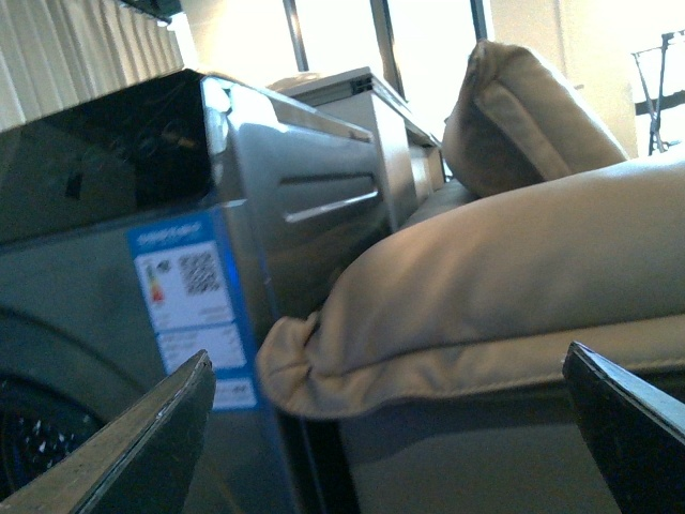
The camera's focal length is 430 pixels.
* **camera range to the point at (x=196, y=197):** 251 mm.
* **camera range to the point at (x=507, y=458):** 254 mm.
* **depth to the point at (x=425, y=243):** 281 mm.
